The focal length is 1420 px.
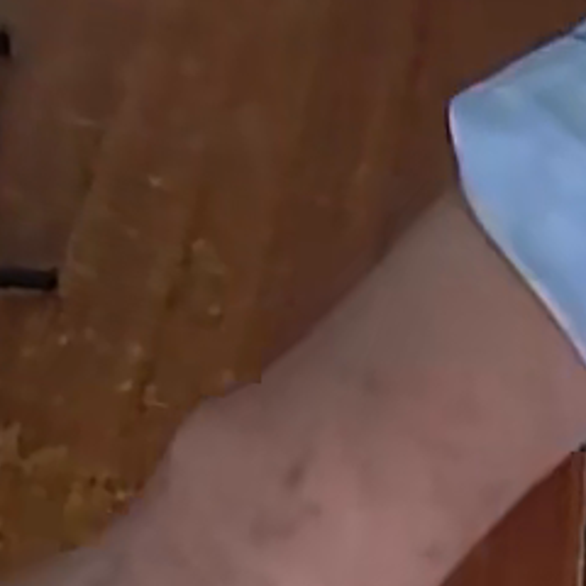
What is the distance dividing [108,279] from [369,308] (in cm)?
16.1

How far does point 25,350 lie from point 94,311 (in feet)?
0.070

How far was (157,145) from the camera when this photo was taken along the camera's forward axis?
1.458 ft

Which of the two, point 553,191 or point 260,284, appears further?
point 260,284

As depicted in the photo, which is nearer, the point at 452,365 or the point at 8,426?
the point at 452,365

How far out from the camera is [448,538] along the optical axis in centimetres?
25.9

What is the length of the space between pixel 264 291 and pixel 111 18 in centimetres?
12.9

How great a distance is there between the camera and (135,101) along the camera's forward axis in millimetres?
455

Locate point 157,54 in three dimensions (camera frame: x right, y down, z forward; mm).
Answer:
(-44, -77, 461)

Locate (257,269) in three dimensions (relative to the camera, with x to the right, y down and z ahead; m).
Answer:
(-0.010, -0.007, 0.408)

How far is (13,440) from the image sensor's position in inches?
15.46

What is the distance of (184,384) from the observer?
391 mm

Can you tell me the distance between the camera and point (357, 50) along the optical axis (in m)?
0.461

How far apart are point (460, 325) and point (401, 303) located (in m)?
0.013

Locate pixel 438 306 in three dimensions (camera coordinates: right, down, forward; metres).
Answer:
(0.027, 0.003, 0.264)

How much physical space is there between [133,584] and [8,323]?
168mm

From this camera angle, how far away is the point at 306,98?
44.3cm

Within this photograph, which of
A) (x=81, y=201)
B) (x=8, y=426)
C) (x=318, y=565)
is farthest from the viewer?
(x=81, y=201)

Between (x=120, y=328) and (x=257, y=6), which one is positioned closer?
(x=120, y=328)

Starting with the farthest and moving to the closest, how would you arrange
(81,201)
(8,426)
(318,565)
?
(81,201)
(8,426)
(318,565)

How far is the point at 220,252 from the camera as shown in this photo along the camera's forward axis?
41.5 cm

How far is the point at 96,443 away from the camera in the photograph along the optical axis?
386 mm
